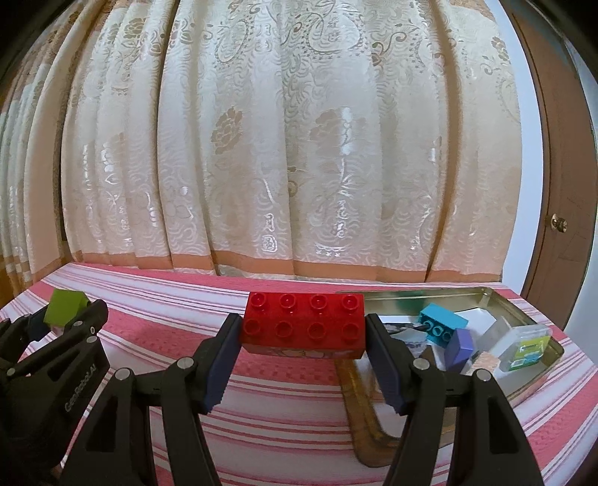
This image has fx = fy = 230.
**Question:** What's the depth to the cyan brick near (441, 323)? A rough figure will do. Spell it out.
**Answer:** two hundred thirty-nine millimetres

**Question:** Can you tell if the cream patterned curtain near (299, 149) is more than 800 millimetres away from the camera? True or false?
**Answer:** false

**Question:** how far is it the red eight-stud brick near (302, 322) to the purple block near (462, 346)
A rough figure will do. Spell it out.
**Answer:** one hundred ninety millimetres

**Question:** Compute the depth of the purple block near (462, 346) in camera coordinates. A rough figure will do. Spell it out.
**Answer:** one hundred eighty-one millimetres

